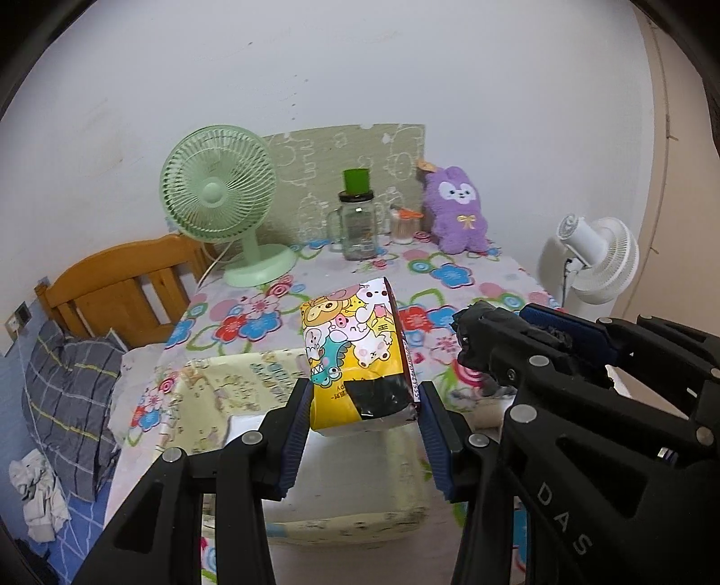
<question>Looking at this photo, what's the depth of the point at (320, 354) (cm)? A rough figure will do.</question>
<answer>12 centimeters.</answer>
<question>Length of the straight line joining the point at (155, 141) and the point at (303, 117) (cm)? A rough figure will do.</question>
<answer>39 centimeters.</answer>
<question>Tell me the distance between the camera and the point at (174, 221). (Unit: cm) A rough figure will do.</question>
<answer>40 centimeters.</answer>
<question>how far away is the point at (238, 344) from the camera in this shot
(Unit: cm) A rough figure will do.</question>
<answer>40 centimeters.</answer>
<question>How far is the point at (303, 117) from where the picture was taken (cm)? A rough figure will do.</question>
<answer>50 centimeters.</answer>
